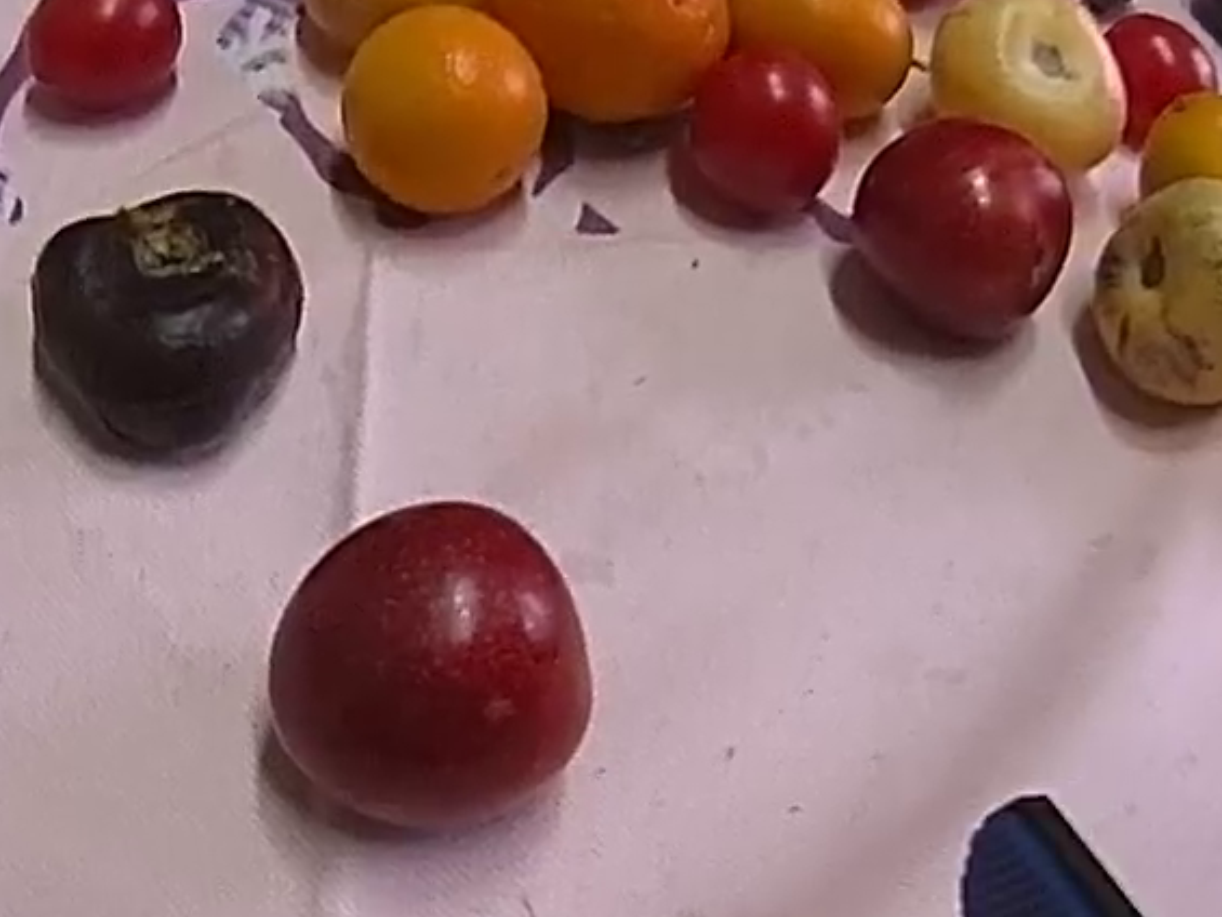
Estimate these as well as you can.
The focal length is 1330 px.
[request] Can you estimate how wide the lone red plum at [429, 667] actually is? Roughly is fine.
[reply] 0.04 metres
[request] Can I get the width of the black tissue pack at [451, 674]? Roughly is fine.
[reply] I don't see a black tissue pack.
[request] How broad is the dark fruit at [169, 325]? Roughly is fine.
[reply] 0.04 metres
